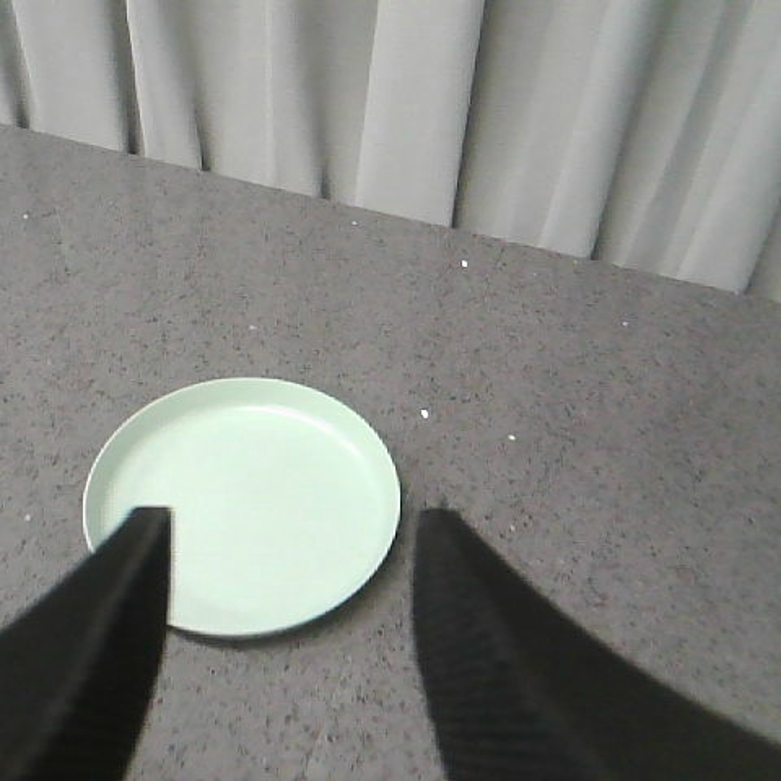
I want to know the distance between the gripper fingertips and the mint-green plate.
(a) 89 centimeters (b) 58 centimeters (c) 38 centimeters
(c)

